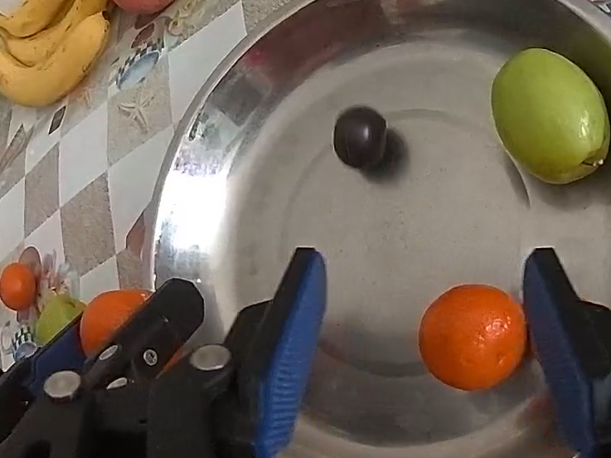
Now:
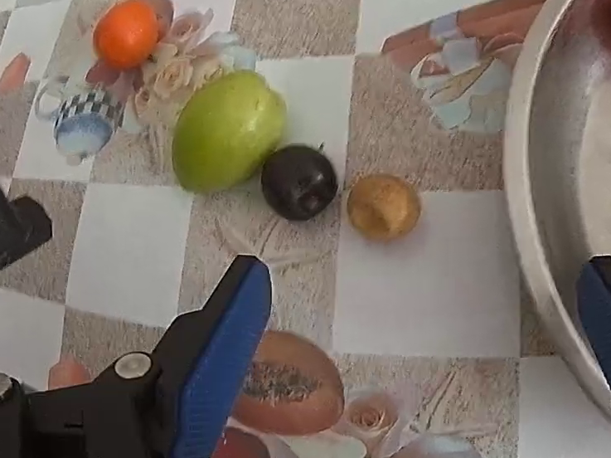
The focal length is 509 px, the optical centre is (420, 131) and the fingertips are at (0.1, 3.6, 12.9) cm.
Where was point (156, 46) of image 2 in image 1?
[37, 285]
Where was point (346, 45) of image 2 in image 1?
[111, 248]
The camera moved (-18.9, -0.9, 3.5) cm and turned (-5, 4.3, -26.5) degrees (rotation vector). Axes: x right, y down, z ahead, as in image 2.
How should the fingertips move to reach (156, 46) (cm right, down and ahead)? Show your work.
Match in image 1: (37, 285)
Lens distortion: too large to triangulate
Depth by eye ~ 23.9 cm
Right of the camera ~ -13.9 cm
Down from the camera ~ -4.5 cm
From the fingertips = (right, down, depth) - fingertips = (-13.9, -4.5, 23.9) - (0.1, 3.6, 12.9) = (-14.0, -8.1, 11.0) cm
Between the fingers? no
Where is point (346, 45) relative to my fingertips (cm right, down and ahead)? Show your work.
Match in image 1: (111, 248)
Lens distortion: too large to triangulate
Depth by eye ~ 22.4 cm
Right of the camera = (x - centre x) * depth / focal length = (346 - 420) * 22.4 / 509 = -3.3 cm
Down from the camera = (y - centre y) * depth / focal length = (45 - 131) * 22.4 / 509 = -3.8 cm
From the fingertips = (right, down, depth) - fingertips = (-3.3, -3.8, 22.4) - (0.1, 3.6, 12.9) = (-3.4, -7.4, 9.5) cm
Between the fingers? no
